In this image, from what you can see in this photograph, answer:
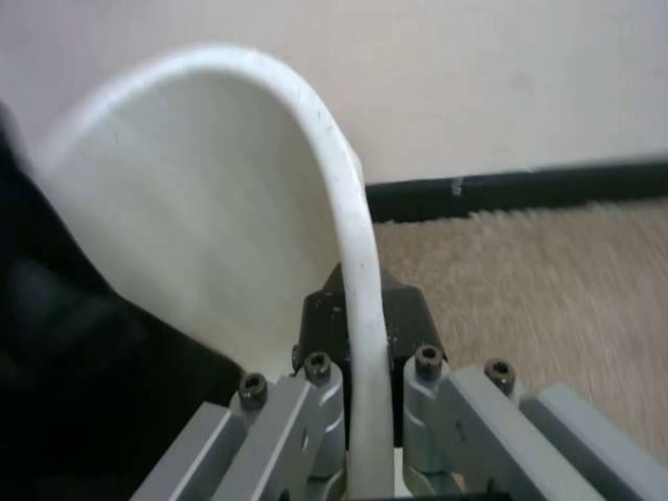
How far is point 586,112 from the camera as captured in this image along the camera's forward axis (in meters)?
0.37

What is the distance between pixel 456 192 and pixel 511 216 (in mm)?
68

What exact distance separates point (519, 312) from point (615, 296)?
9.6 centimetres

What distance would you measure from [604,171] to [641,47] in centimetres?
10.8

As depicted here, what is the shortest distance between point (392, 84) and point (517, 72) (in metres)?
0.12

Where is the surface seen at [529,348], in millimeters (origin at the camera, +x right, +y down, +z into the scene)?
(202, 76, 349)

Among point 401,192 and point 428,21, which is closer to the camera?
point 428,21

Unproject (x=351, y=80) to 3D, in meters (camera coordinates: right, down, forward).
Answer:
(0.020, -0.139, 0.368)

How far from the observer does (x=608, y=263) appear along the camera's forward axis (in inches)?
14.41

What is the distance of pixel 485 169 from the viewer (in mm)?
441

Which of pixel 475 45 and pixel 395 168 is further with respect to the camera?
pixel 395 168

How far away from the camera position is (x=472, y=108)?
0.38 m

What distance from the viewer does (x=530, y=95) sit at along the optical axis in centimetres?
36.2

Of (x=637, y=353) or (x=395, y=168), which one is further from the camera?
(x=395, y=168)

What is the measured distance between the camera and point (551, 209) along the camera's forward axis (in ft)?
1.33

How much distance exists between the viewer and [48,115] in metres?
0.44

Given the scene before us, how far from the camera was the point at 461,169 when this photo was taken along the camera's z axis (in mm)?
444

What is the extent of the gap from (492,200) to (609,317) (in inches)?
5.90

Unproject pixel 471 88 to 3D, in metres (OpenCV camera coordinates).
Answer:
(0.148, -0.131, 0.363)

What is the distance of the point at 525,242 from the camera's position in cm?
39.3

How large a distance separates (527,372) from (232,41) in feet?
1.29
